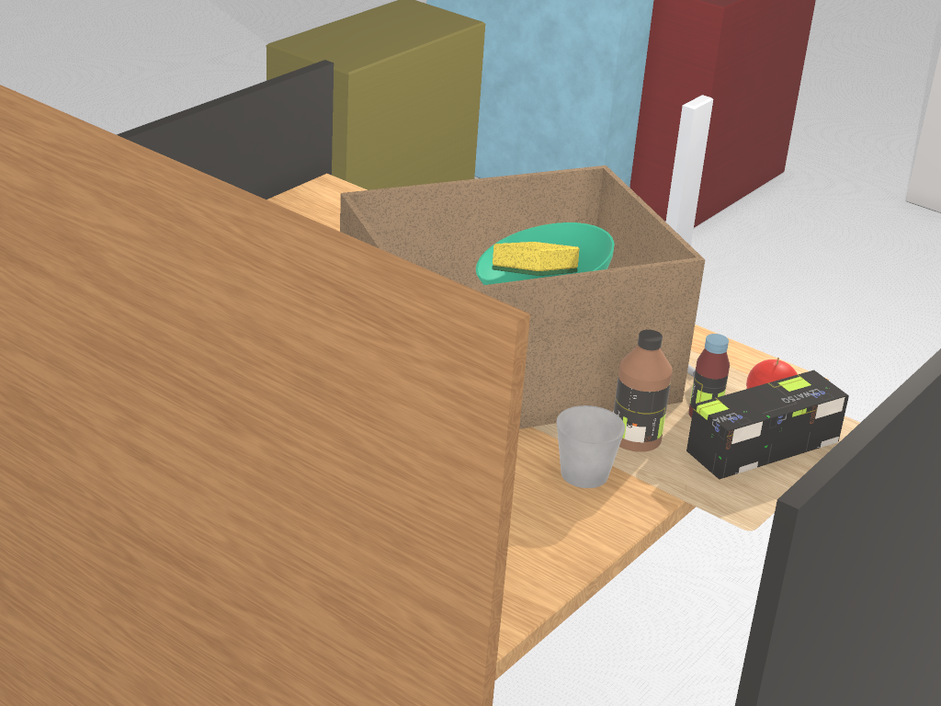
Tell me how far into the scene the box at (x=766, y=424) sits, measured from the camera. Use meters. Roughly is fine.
Approx. 2.0 m
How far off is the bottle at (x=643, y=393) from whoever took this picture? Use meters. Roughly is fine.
Approx. 2.0 m
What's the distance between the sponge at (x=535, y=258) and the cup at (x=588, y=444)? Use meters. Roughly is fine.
Approx. 0.3 m
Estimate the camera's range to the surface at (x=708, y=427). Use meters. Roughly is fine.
Approx. 2.0 m
